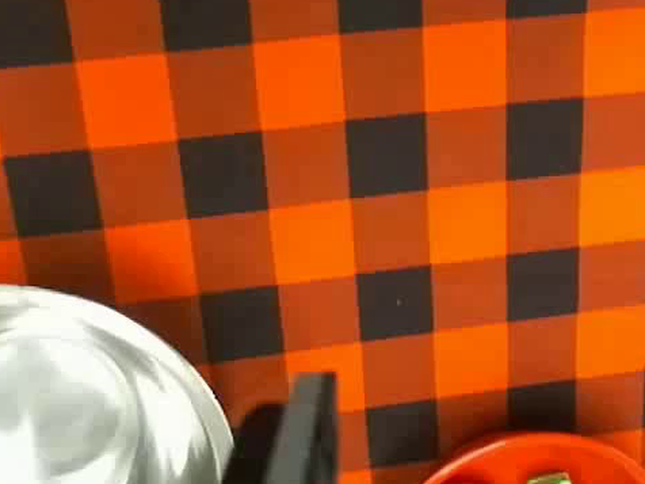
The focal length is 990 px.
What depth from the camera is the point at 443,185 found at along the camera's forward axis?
0.508m

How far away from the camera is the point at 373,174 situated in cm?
50.3

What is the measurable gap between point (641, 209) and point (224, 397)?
0.245 m

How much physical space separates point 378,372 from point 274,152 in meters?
0.133

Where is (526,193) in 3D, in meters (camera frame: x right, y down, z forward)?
(0.106, -0.025, 0.511)

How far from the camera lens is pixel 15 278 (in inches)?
19.96

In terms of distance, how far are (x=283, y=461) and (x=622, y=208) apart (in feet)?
1.394

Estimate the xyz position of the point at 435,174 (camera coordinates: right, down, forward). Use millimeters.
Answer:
(58, -34, 505)

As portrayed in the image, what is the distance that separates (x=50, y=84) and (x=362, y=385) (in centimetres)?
21.8

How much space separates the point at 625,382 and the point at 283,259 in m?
0.208

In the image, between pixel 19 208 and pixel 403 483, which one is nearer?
pixel 19 208

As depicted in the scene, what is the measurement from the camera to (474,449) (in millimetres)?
517

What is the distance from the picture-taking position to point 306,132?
49.5 centimetres

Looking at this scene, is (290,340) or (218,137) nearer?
(218,137)

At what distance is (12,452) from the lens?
0.522 m

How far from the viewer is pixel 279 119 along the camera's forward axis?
0.492 m

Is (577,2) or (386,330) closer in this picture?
(577,2)

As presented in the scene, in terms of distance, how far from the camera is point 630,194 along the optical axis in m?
0.516

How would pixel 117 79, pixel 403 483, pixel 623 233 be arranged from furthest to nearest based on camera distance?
pixel 403 483 > pixel 623 233 > pixel 117 79

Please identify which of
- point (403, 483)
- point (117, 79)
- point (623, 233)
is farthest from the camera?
point (403, 483)

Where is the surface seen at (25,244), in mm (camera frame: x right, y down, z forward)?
(-144, 2, 502)

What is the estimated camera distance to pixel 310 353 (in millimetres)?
531

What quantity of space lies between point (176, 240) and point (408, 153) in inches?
4.87
